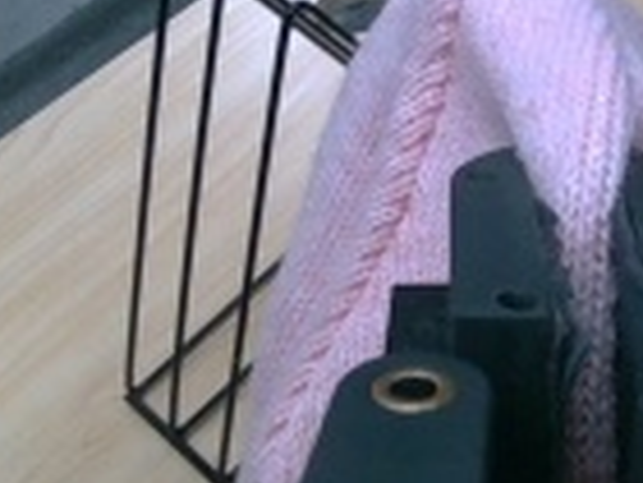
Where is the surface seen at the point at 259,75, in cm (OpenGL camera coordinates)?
(-3.2, 9.1, -55.1)

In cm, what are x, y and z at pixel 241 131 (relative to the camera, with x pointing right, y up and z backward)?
(-4.0, 5.8, -52.7)

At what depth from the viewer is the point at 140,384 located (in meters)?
0.442

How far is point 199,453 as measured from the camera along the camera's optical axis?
1.371ft

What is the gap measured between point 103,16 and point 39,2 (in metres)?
0.123

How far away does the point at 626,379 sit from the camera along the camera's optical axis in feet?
0.276

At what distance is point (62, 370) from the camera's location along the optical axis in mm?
459

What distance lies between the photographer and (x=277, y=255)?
0.472 m

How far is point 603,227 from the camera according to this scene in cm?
9.1

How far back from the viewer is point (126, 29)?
1.539 m

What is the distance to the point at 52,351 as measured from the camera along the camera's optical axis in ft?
1.527

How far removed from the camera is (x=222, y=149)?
0.522m

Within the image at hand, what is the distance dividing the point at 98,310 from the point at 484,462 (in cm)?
42.4

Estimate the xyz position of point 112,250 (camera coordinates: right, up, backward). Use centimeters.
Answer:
(-9.7, -0.3, -49.4)
